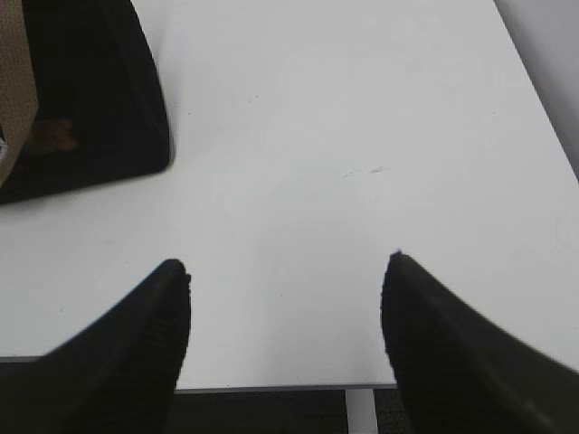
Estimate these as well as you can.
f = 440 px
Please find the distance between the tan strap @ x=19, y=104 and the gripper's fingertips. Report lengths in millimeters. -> It's 281mm.
